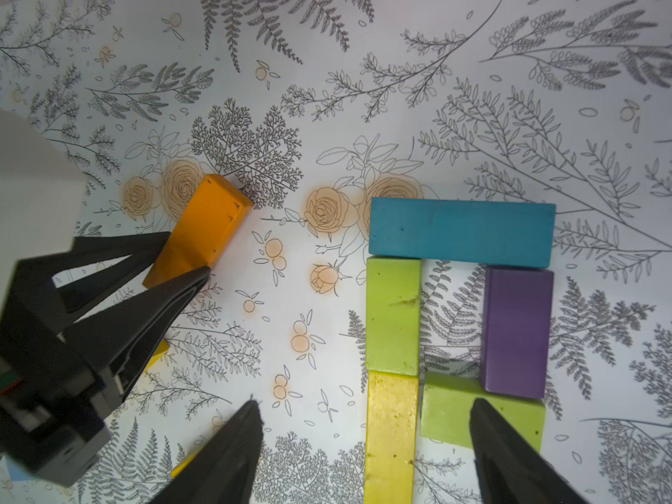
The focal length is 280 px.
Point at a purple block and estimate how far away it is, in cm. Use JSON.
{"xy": [517, 332], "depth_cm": 14.1}
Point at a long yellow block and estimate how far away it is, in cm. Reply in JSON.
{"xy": [390, 436], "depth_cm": 16.1}
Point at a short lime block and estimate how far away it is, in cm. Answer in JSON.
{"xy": [448, 409], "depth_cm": 15.1}
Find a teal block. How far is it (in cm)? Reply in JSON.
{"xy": [461, 231], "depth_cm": 14.3}
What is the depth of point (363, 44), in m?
0.16
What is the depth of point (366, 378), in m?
0.18
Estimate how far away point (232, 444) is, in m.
0.07
